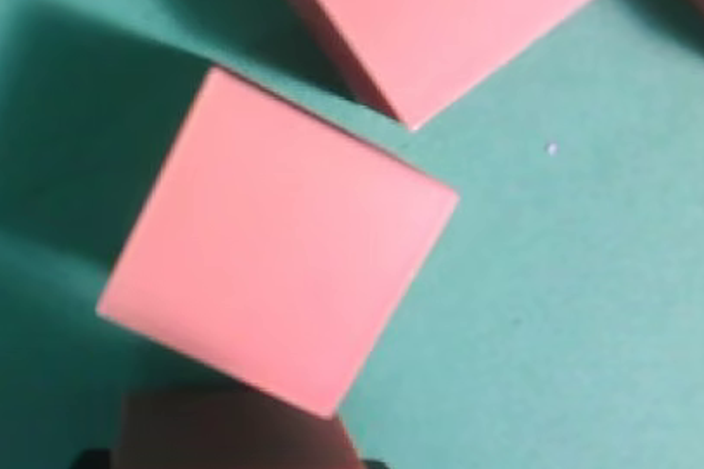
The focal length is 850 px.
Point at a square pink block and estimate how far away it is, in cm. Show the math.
Location: (275, 248)
Edge pixels: (217, 368), (337, 128)
Size in the image = sqrt((337 - 217)^2 + (368 - 128)^2) = 268 px
Real size: about 3.0 cm
Distance = focal length * real size / size in the image = 850 * 3.0 / 268 = 9.5 cm
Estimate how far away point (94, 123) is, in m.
0.118
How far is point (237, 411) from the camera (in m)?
0.117
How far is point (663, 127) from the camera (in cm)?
12.1
